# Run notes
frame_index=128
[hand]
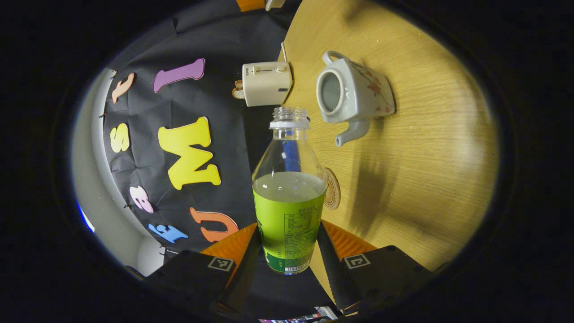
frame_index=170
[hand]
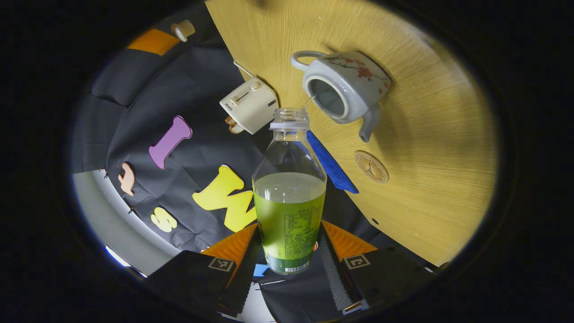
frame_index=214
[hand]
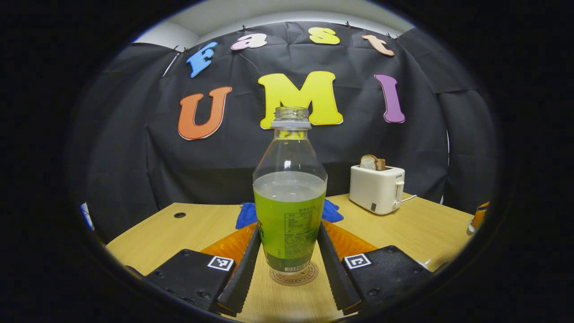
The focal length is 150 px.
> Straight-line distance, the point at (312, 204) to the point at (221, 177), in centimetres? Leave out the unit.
50.5
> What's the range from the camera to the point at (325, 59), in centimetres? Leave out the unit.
49.5
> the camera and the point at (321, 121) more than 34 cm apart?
yes
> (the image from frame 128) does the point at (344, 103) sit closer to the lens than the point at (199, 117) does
yes
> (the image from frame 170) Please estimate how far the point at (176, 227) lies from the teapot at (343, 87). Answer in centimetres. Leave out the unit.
104.8
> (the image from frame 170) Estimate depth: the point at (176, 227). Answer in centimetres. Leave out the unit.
60.6
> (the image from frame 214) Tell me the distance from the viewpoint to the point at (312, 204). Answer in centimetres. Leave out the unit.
9.5
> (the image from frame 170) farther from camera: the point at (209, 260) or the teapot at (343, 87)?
teapot at (343, 87)
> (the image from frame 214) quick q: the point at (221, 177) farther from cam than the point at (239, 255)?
yes
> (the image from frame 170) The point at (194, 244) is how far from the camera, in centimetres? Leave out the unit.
63.0
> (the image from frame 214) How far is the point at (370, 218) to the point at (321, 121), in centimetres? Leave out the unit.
42.5
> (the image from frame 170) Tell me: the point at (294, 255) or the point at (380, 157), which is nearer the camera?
point at (294, 255)
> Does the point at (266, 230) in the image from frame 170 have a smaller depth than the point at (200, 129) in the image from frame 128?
yes
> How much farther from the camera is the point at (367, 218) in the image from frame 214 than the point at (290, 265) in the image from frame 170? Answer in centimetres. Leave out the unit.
24.7
